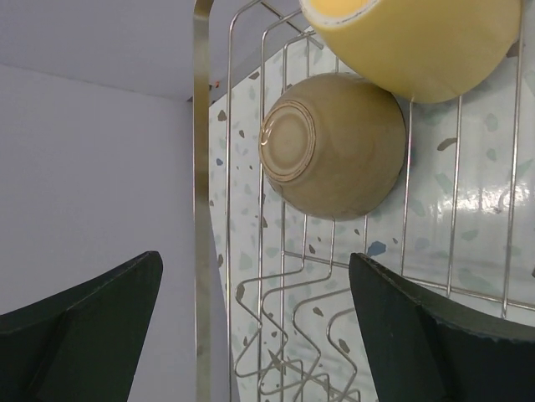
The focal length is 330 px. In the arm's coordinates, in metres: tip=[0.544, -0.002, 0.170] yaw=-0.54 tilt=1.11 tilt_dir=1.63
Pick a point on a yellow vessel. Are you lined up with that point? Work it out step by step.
Yellow vessel: at (422, 38)
Where the gripper would land if lowered straight down: (405, 235)
Offset right in the picture ≈ 0.059 m
Offset up in the picture ≈ 0.091 m
Picture right, in the arm's axes = (cos(yaw), sin(yaw)) = (cos(-0.54), sin(-0.54)) = (0.858, -0.514)
Picture up, in the arm's axes = (-sin(yaw), cos(yaw)) = (0.514, 0.858)
Move = offset right × picture right + offset up × picture up = 0.059 × (0.858, -0.514) + 0.091 × (0.514, 0.858) = (0.097, 0.048) m
Target = tip + move = (0.544, -0.002) + (0.097, 0.048) = (0.641, 0.046) m
Distance to move = √(0.097² + 0.048²) = 0.108 m
Lined up (within 0.02 m)? 0.108 ≥ 0.02, so no
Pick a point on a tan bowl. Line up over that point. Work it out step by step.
Tan bowl: at (334, 143)
Where the gripper would land if lowered straight down: (405, 235)
Offset right in the picture ≈ -0.009 m
Offset up in the picture ≈ 0.061 m
Picture right, in the arm's axes = (cos(yaw), sin(yaw)) = (cos(-0.54), sin(-0.54)) = (0.858, -0.514)
Picture up, in the arm's axes = (-sin(yaw), cos(yaw)) = (0.514, 0.858)
Move = offset right × picture right + offset up × picture up = -0.009 × (0.858, -0.514) + 0.061 × (0.514, 0.858) = (0.024, 0.057) m
Target = tip + move = (0.544, -0.002) + (0.024, 0.057) = (0.568, 0.055) m
Distance to move = √(0.024² + 0.057²) = 0.062 m
Already lined up (within 0.02 m)? 0.062 ≥ 0.02, so no
